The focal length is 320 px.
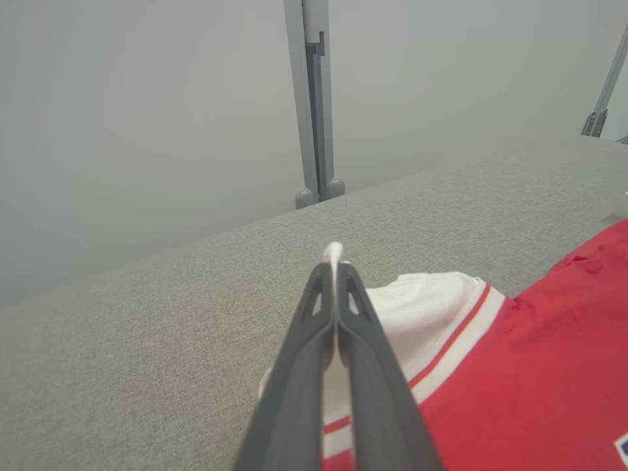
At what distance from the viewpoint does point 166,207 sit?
20.63 inches

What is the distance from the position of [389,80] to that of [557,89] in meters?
0.57

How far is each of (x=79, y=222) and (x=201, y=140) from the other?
0.20 meters

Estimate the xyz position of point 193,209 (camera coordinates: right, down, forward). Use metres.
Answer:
(-0.195, -0.042, 0.546)

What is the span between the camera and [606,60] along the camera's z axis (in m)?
0.83

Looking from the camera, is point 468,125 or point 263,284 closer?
point 263,284

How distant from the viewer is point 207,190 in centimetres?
54.0

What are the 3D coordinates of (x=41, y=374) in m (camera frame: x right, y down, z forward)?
(-0.173, 0.089, 0.216)

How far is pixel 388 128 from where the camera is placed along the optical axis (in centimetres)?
64.4

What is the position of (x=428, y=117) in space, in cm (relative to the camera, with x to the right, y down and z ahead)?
(24.5, -25.2, 67.3)

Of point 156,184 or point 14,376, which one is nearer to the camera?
point 14,376

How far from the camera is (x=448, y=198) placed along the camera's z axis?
1.065 ft

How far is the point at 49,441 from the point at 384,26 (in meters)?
0.64

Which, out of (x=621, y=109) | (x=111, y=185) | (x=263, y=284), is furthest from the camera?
(x=621, y=109)

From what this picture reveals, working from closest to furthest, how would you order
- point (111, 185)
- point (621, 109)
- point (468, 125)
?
point (111, 185), point (468, 125), point (621, 109)

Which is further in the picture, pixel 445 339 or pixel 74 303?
pixel 74 303

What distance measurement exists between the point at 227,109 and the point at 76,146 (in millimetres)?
201

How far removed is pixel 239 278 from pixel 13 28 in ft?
1.23

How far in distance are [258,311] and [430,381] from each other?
12.3cm

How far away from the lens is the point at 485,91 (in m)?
0.70

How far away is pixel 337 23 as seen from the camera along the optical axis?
1.641 feet

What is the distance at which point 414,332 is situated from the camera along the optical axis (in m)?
0.16

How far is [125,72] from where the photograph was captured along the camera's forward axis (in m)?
0.41
